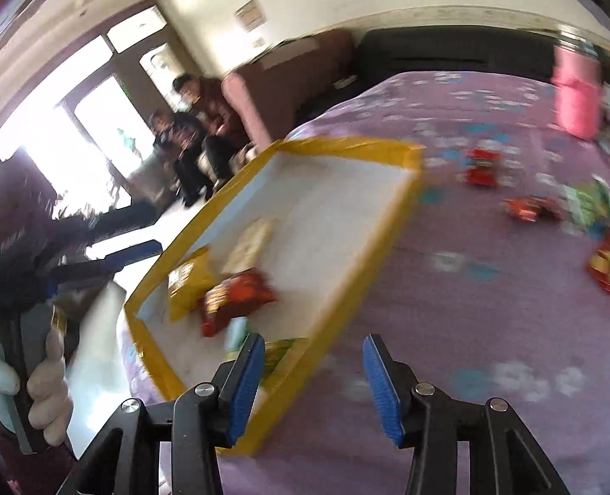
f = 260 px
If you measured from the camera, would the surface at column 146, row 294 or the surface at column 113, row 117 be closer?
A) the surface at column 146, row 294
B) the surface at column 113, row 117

A

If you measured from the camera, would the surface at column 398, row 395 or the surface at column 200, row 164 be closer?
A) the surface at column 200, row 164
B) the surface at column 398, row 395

B

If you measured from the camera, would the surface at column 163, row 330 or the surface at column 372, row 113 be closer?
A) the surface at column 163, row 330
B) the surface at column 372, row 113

A

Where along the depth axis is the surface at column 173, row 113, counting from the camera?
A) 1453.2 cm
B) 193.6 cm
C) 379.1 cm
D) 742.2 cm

B

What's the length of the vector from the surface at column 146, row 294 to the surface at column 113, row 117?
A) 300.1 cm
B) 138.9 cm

A

